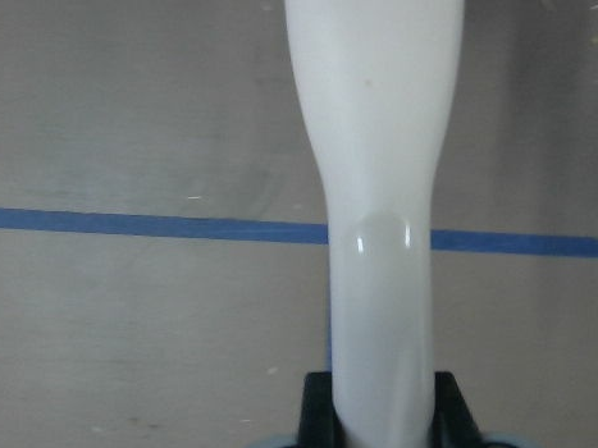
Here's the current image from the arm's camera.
1. Depth reading at the surface at (x=74, y=145)?
I'd say 10.6 inches.
2. Which lies at the greater depth: the surface at (x=579, y=225) or the surface at (x=272, y=419)?
The surface at (x=272, y=419), I'd say.
3. Compared with the surface at (x=188, y=315), is the surface at (x=361, y=1) closer to the camera?
Yes.
4. How far is the surface at (x=579, y=225) from the surface at (x=188, y=315)?
They're about 7.4 inches apart.
5. whats closer to the camera the surface at (x=227, y=99) or the surface at (x=375, y=401)
It looks like the surface at (x=375, y=401) is nearer.
6. How distant is the surface at (x=375, y=401) from the surface at (x=361, y=1)?
3.6 inches or so.
